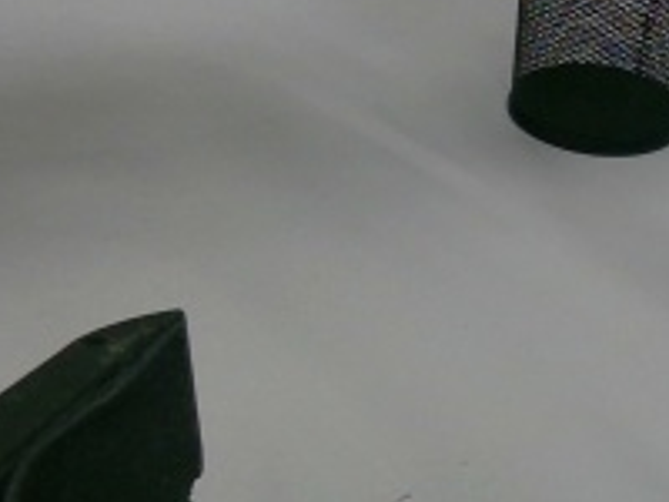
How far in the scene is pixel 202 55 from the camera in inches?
15.77

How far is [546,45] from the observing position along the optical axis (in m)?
0.291

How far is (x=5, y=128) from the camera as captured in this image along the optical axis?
1.140ft

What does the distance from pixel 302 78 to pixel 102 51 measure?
0.358ft

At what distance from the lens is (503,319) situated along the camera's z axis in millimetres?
225

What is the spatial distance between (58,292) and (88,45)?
0.207 metres

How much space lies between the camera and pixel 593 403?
0.194 meters

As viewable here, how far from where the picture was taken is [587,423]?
0.619ft

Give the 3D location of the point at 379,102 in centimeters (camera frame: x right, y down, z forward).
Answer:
(2.3, -7.0, 35.1)

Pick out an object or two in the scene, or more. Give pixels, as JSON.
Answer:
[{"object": "mesh cup", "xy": [623, 28]}]

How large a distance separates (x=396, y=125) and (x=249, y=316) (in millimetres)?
133

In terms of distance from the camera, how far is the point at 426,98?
0.351m

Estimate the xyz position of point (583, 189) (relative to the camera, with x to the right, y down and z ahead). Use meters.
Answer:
(0.100, -0.025, 0.280)

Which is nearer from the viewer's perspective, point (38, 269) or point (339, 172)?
point (38, 269)

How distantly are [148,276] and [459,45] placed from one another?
8.97 inches

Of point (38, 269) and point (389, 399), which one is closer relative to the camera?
point (389, 399)

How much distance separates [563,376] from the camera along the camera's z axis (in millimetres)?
204

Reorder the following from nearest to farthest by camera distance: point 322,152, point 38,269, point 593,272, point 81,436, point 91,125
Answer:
1. point 81,436
2. point 593,272
3. point 38,269
4. point 322,152
5. point 91,125
